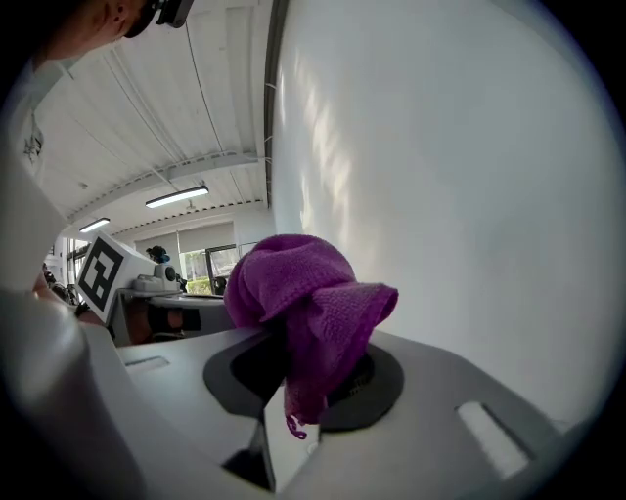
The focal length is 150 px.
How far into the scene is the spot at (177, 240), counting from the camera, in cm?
About 342.8 centimeters
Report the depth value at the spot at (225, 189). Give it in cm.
About 284.9 centimeters
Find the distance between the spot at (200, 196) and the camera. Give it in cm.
About 275.9 centimeters
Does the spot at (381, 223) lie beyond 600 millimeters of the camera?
No
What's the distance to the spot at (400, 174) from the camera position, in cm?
About 18.9 centimeters
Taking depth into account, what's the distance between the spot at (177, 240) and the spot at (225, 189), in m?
About 2.374 meters
